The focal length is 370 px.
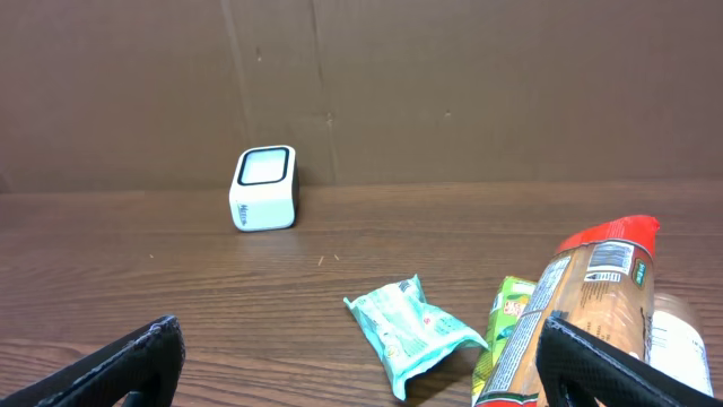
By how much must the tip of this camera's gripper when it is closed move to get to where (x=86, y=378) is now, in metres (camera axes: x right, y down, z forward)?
(-0.047, -0.004, -0.032)

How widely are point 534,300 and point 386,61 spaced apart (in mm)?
406

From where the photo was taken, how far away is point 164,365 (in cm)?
8.6

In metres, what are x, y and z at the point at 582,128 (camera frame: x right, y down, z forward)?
(0.332, -0.109, 0.538)

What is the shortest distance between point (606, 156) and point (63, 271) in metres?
0.784

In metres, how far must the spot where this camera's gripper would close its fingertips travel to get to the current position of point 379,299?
0.255

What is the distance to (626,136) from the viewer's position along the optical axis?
53.2 cm

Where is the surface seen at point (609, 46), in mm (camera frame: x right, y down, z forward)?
(339, -209, 489)

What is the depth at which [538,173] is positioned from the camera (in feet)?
1.894

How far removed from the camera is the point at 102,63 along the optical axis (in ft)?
2.082

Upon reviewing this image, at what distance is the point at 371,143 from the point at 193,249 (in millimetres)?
313

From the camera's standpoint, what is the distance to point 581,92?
51.8cm

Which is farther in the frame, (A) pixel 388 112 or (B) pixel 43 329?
(A) pixel 388 112

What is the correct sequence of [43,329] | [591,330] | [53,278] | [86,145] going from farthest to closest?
[86,145] > [53,278] > [43,329] > [591,330]

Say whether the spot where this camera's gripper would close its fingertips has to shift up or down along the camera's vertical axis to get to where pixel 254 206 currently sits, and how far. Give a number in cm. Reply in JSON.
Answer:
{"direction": "up", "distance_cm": 2.9}

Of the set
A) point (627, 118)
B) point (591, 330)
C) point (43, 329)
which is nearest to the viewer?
point (591, 330)

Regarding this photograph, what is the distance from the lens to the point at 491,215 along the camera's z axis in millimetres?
499

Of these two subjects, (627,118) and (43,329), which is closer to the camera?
(43,329)

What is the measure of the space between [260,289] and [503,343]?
0.255 m

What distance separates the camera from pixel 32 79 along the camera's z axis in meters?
0.673

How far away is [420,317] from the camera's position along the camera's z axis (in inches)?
12.07

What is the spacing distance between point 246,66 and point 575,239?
524mm

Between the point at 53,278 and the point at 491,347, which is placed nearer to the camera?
the point at 491,347

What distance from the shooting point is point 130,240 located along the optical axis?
1.769 feet

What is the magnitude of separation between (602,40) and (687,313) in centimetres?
38.4

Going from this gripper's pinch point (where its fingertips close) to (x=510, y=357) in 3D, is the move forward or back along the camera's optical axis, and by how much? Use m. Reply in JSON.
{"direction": "forward", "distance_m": 0.125}

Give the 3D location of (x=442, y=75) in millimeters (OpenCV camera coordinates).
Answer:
(125, -188, 543)
